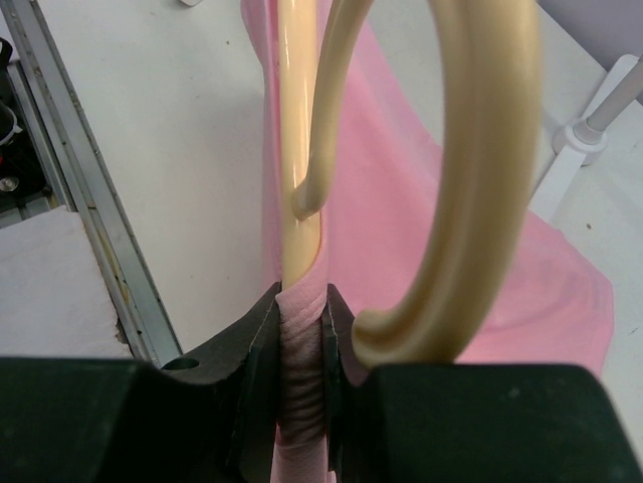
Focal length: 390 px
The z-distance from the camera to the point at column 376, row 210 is 0.403 m.
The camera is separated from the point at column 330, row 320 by 0.105 m.
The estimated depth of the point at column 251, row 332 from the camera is 0.095 m.
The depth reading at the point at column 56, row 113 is 0.488 m.
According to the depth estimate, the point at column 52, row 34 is 0.522 m from the camera.
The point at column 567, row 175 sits 0.476 m from the camera.
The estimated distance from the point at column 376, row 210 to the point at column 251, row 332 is 0.322 m.
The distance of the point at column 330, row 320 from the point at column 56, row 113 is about 0.543 m.
